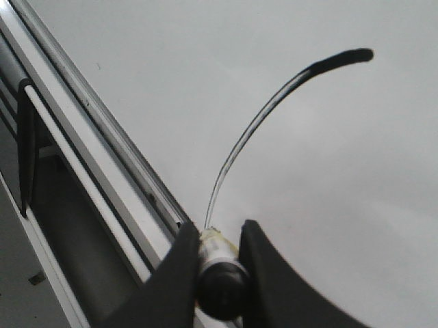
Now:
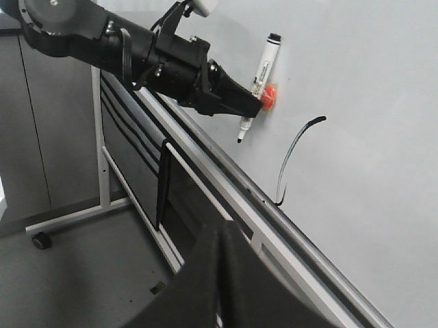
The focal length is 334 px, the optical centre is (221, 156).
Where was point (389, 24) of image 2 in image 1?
out of view
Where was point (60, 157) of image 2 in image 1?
out of view
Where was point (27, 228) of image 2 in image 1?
out of view
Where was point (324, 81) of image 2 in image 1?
out of view
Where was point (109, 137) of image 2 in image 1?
out of view
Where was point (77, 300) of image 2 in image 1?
out of view
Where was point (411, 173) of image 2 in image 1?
out of view
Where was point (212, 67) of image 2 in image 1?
out of view
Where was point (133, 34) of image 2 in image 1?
out of view
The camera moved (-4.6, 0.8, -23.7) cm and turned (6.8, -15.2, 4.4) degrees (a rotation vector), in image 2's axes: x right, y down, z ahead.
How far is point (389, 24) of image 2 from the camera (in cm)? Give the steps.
Match in image 1: out of view, so can't triangulate
Estimated depth: about 26.9 cm
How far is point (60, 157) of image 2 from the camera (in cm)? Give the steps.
Match in image 1: out of view, so can't triangulate
Estimated depth: about 112.7 cm
